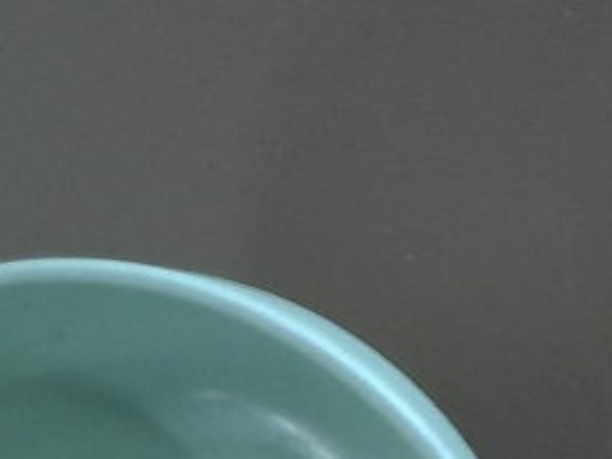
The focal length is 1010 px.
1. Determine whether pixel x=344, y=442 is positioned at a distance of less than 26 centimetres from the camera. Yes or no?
Yes
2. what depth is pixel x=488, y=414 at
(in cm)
20.9 centimetres
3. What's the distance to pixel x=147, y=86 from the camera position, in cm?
23.6 centimetres
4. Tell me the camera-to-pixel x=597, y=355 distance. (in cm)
19.8 centimetres
